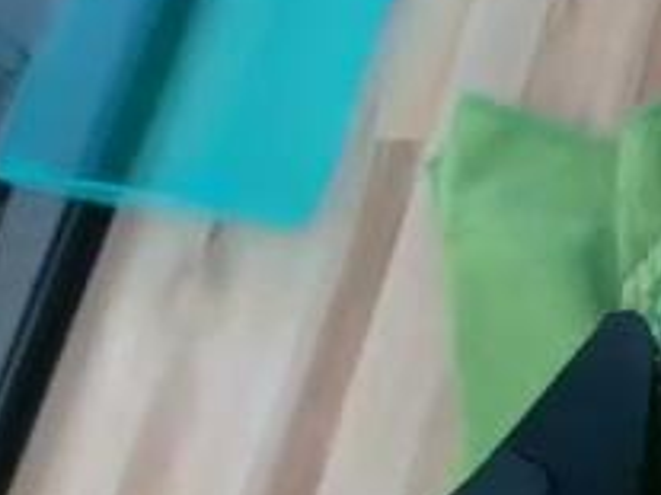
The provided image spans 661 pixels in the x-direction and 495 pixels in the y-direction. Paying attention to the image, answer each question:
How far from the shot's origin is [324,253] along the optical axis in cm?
44.6

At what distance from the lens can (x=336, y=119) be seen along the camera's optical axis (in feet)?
1.508

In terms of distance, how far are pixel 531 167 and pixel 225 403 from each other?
18.5cm

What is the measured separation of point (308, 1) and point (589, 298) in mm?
198

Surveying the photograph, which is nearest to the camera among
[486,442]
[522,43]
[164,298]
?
[486,442]

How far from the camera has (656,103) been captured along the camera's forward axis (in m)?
0.326

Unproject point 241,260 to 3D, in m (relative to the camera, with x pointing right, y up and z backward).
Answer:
(-0.038, -0.005, -0.489)

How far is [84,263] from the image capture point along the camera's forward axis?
58.9 cm

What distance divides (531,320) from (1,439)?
0.346m

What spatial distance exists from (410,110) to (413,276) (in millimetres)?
76

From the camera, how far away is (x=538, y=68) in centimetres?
38.4

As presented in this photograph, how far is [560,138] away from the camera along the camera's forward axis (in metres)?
0.352

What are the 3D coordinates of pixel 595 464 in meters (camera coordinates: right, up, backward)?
(0.018, -0.015, -0.070)

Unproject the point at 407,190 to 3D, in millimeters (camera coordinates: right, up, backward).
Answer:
(32, 23, -420)

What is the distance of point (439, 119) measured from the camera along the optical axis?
1.374 feet

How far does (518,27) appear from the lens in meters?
0.400

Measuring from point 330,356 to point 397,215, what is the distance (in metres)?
0.061

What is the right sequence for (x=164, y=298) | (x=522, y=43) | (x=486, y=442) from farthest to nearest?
(x=164, y=298), (x=522, y=43), (x=486, y=442)

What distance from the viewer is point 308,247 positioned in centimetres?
45.5

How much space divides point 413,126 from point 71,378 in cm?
24.3

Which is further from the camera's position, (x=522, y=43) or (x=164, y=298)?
(x=164, y=298)
